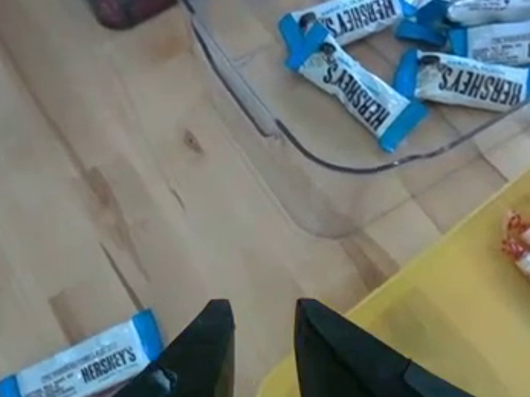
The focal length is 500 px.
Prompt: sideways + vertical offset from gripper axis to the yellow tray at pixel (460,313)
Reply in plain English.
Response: It's 11.9 centimeters right and 7.9 centimeters down.

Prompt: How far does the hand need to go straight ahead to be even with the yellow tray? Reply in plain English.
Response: Around 14.9 centimeters forward.

